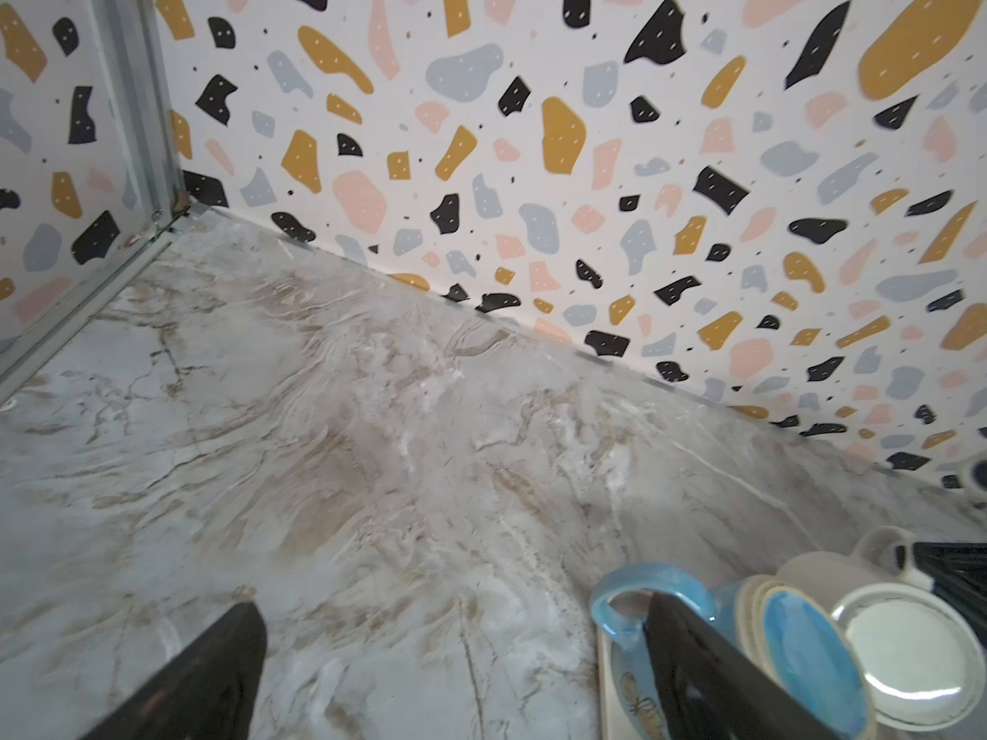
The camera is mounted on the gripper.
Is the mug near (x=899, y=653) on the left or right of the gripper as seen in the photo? right
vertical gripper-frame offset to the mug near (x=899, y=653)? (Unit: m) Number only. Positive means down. 0.163
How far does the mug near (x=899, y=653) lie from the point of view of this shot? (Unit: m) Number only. 0.253
